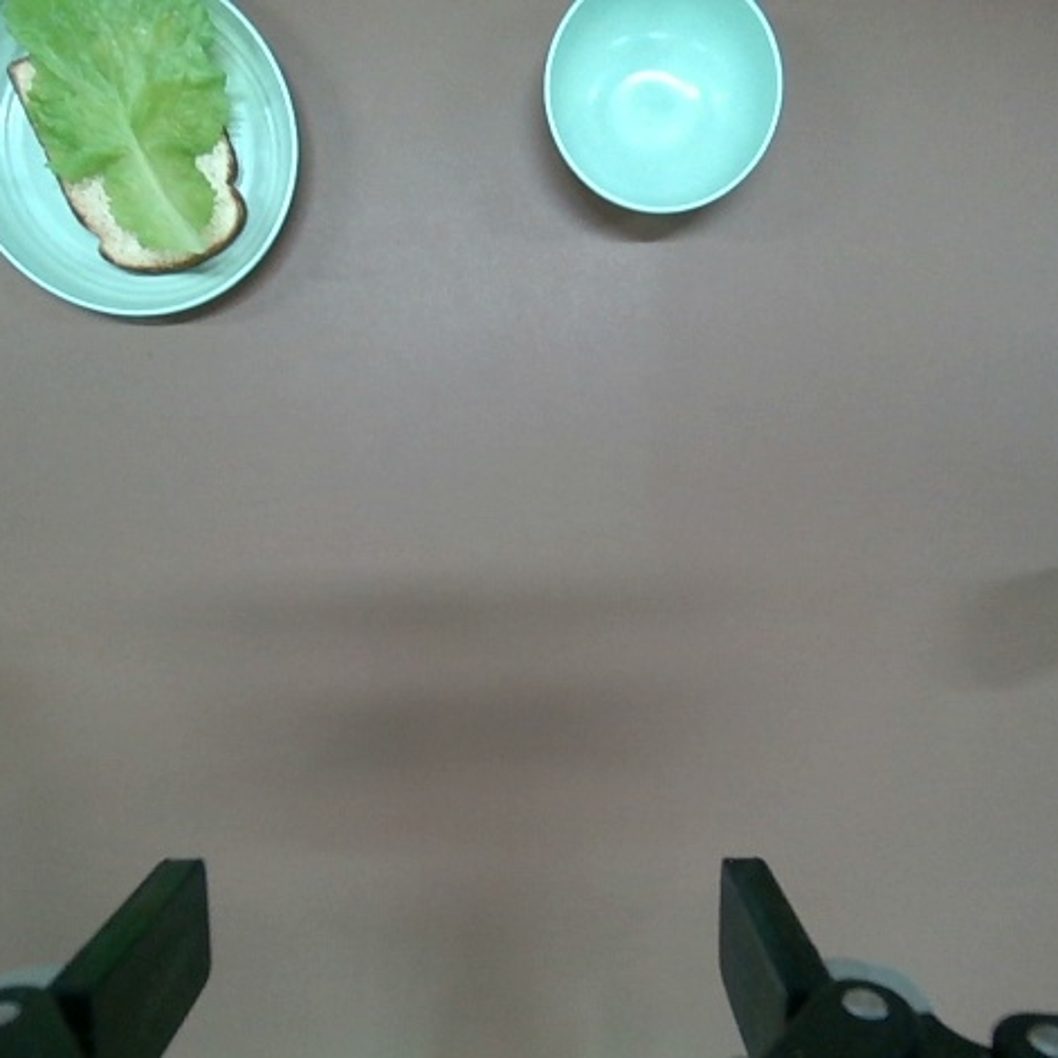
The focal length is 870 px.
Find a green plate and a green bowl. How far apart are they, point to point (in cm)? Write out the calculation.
Green plate: at (1, 214), depth ≈ 52.0 cm
Green bowl: at (666, 102), depth ≈ 53.3 cm
Gap across the image ≈ 40.9 cm
Depth gap = 53.3 − 52.0 = 1.3 cm
Straight-line distance = √(gap across the image² + depth gap²) = √(40.9² + 1.3²) = 40.9 cm
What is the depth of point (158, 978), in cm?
13.0
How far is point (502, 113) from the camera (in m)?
0.538
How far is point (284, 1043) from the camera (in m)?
0.641
